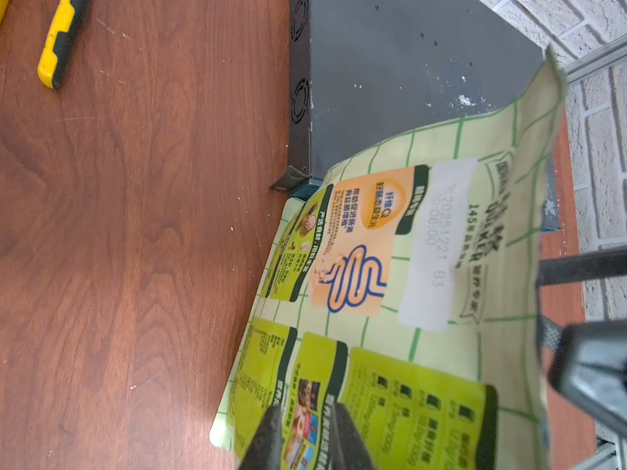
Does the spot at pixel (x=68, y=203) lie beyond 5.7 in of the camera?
Yep.
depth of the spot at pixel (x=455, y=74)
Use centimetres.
36 cm.
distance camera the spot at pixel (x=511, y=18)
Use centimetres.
56 cm.
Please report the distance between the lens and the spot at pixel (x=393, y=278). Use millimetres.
132 mm.
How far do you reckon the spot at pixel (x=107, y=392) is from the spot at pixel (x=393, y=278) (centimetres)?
20 cm.
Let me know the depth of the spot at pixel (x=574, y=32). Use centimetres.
58 cm.
